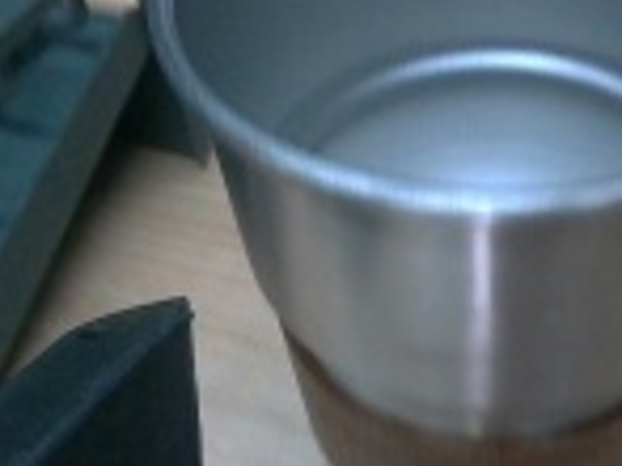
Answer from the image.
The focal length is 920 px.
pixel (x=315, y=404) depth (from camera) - 5.5 in
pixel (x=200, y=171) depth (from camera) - 8.3 in
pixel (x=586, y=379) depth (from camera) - 4.1 in
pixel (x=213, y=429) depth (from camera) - 6.5 in
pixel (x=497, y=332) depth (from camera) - 3.7 in
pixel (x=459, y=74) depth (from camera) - 5.7 in
